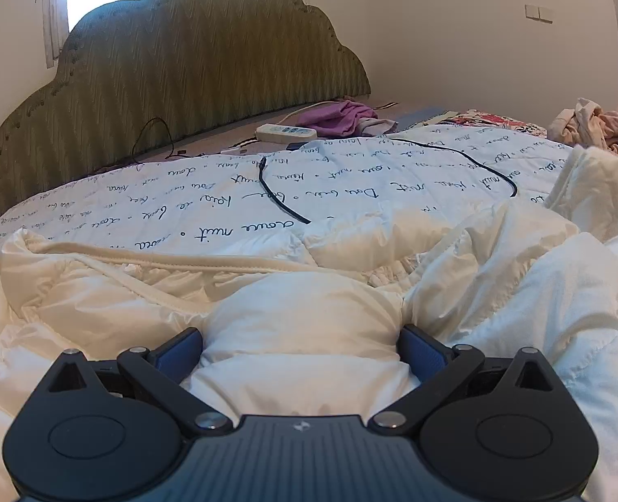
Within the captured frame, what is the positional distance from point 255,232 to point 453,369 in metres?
0.230

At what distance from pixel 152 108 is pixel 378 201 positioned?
86.7 centimetres

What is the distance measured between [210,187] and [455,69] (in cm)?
182.6

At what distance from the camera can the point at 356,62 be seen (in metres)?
1.623

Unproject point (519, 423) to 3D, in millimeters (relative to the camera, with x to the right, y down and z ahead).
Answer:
(48, 38, 49)

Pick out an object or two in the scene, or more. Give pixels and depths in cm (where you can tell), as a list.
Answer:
- white power strip [286, 132]: 75.5 cm
- green padded headboard [182, 76]: 86.4 cm
- purple cloth [337, 117]: 79.6 cm
- puffy cream-white jacket [101, 304]
- black cable [292, 212]

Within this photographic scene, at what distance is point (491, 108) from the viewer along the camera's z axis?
1472mm

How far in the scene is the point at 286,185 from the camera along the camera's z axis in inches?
14.79

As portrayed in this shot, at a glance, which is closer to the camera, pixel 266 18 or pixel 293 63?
pixel 266 18

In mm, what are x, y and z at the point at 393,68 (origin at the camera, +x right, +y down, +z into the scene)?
(563, -1202, 1704)

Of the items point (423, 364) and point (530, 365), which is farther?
point (423, 364)

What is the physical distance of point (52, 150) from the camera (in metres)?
0.603

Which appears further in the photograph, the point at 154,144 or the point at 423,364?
the point at 154,144

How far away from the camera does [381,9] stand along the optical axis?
1.509 meters

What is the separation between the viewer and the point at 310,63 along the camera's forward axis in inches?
52.24

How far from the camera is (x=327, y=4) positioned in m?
1.302

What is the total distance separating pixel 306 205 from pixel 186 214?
0.439 ft

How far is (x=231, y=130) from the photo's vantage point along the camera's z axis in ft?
3.441
